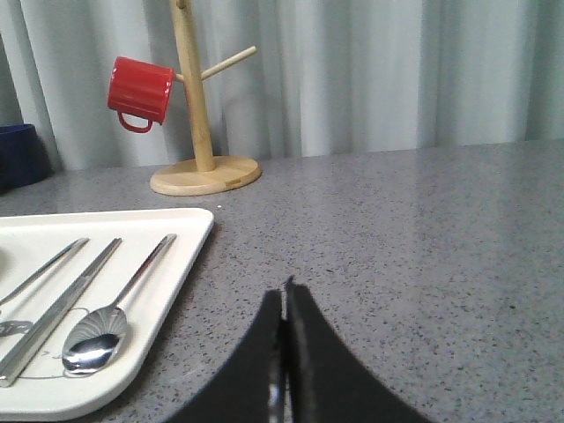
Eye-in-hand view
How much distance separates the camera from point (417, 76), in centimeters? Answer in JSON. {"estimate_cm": 62.0}
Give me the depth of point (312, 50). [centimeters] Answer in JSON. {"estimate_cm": 61.2}
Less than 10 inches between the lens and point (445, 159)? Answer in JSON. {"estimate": false}
